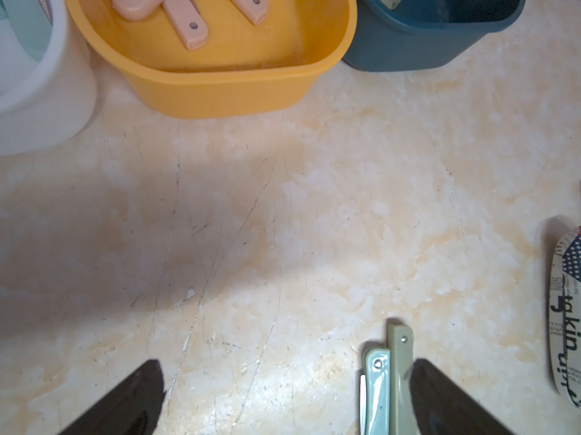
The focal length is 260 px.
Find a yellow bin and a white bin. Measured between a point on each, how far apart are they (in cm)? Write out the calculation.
Yellow bin: pixel (266, 79), depth ≈ 14.8 cm
White bin: pixel (26, 102), depth ≈ 12.2 cm
Offset in the image plane ≈ 11.5 cm
Depth offset = 14.8 − 12.2 = 2.6 cm
Straight-line distance = √(offset in the image plane² + depth offset²) = √(11.5² + 2.6²) = 11.8 cm
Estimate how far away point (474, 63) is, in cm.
27.9
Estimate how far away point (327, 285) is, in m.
0.212
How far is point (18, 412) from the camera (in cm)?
15.5
